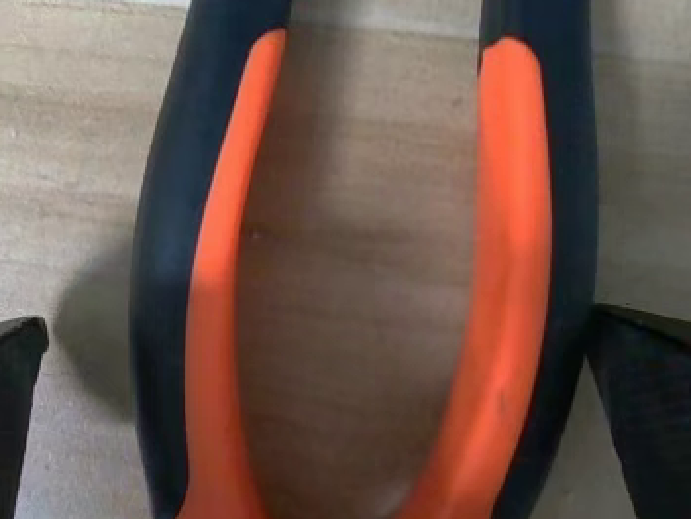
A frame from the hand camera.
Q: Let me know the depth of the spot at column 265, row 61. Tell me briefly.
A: The depth is 0.095 meters.
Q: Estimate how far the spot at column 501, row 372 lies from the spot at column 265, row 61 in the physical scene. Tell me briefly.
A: Roughly 0.047 meters in a straight line.
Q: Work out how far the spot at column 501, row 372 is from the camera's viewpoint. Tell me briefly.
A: Estimated at 0.094 meters.
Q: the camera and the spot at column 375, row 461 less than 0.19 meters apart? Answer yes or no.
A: Yes
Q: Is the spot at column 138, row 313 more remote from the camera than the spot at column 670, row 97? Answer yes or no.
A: No
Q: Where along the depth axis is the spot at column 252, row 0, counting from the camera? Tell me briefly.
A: Looks like 0.096 meters.
